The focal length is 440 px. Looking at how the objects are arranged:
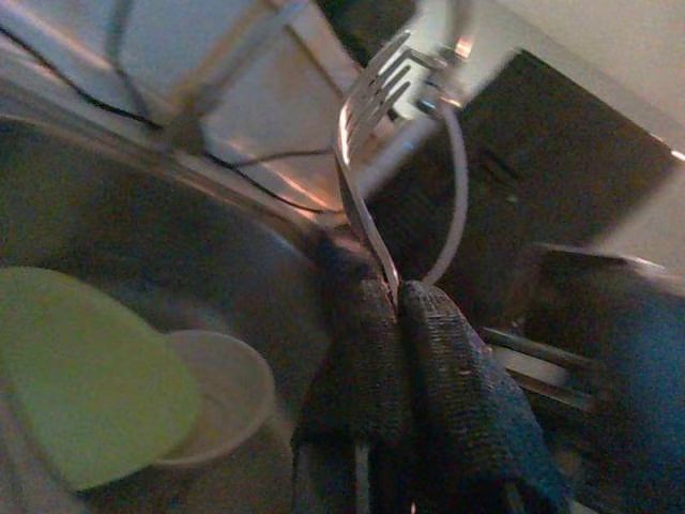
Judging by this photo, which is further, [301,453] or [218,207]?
[218,207]

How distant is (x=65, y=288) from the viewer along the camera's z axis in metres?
0.407

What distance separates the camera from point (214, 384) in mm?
461

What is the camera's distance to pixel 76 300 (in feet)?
1.330

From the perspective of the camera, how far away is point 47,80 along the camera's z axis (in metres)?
0.375

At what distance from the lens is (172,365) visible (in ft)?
1.432

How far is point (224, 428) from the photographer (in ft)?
1.353

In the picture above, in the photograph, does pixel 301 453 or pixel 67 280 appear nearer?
pixel 301 453

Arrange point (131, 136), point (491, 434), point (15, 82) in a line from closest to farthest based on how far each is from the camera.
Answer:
point (491, 434) < point (15, 82) < point (131, 136)

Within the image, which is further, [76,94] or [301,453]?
[76,94]

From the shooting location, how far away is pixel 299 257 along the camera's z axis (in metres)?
0.581

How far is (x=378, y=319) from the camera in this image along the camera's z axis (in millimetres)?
76

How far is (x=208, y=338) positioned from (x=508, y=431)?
0.465m

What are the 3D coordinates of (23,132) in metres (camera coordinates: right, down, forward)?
(-0.252, -0.098, 0.335)

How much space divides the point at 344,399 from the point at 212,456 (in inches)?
14.60

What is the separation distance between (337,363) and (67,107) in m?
0.415

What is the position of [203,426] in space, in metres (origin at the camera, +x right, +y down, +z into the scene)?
(-0.135, 0.161, 0.409)

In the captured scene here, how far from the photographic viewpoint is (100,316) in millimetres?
409

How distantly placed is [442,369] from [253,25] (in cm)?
51.5

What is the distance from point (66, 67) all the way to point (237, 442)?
1.272ft

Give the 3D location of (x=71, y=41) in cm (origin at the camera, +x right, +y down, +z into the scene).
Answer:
(-25.5, -20.1, 39.8)

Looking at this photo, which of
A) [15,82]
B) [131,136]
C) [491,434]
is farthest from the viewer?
[131,136]

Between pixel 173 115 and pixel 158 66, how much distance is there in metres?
0.052
